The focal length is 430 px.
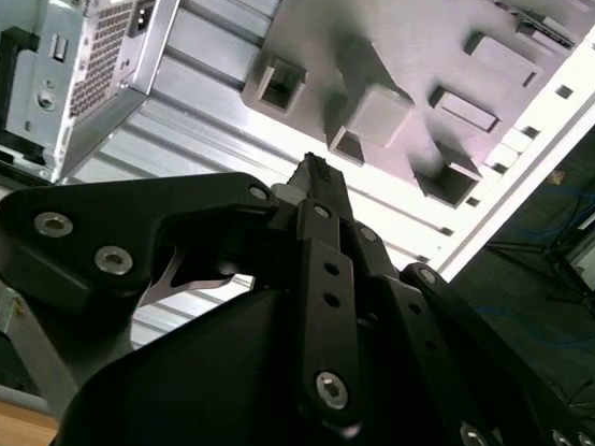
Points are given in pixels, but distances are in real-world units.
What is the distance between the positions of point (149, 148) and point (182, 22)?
0.382 ft

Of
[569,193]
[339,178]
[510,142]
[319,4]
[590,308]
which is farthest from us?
[569,193]

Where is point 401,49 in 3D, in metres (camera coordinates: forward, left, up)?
(0.327, -0.080, 0.134)

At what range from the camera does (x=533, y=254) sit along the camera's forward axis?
1.39m

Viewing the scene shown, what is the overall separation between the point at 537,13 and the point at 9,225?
0.36 m

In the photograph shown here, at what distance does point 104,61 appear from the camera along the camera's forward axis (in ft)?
0.84

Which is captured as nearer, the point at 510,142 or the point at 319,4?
the point at 319,4

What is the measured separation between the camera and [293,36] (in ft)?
1.06

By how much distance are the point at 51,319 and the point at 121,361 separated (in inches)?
0.77

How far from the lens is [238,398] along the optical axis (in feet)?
0.22

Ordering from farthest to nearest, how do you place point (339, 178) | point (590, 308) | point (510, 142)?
point (590, 308) → point (510, 142) → point (339, 178)

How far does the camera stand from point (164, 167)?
0.39m

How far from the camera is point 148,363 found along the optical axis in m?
0.06

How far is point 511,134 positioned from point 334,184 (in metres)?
0.28

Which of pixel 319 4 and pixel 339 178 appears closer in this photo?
pixel 339 178

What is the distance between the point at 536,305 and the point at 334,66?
5.029 feet

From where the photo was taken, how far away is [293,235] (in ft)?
0.37

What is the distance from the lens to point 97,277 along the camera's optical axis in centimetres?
7.1

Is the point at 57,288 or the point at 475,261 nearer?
the point at 57,288

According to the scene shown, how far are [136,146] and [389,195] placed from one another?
0.24m

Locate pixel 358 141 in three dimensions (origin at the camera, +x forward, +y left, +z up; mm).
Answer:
(369, -53, 71)

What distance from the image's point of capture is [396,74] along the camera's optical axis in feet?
1.10

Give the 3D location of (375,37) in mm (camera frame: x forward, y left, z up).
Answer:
(322, -60, 143)
